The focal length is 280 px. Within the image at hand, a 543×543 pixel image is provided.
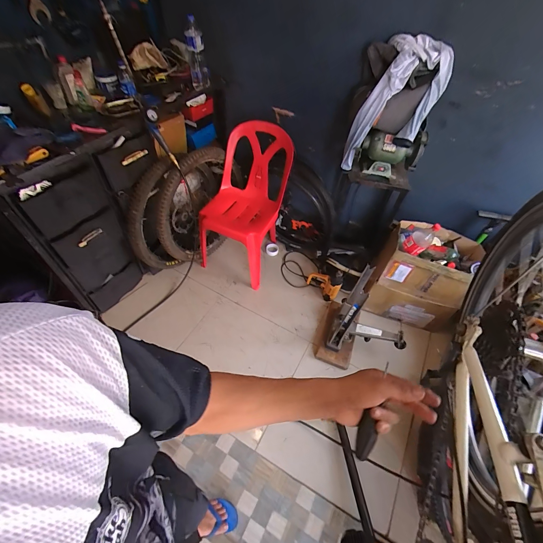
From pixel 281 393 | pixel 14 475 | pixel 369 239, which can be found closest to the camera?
pixel 14 475

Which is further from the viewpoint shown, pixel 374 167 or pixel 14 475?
pixel 374 167

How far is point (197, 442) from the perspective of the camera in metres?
1.249

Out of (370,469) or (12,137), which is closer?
(12,137)

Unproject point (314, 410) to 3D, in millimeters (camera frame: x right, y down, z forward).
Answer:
(65, 209, 426)

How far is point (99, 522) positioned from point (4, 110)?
146.8cm

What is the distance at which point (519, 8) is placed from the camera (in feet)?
3.129

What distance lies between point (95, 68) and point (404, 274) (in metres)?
1.911

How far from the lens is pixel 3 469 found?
162 millimetres

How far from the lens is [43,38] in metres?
1.182

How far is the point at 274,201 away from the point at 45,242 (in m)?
1.062

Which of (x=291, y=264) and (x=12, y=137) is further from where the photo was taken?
(x=291, y=264)

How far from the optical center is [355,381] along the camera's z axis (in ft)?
1.406

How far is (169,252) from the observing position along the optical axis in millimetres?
1612

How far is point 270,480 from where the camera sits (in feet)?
3.943

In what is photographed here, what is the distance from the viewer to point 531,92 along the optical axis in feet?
3.575

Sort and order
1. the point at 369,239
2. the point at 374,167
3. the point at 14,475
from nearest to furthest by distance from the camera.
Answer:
the point at 14,475, the point at 374,167, the point at 369,239

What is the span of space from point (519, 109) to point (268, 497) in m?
1.867

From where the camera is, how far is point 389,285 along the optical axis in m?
1.501

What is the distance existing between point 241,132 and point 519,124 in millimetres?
1234

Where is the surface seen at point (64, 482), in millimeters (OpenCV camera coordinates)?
(-140, 142, 192)

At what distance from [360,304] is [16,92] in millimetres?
1652

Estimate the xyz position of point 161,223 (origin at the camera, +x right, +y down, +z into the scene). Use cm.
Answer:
(-56.5, -24.8, 146.5)
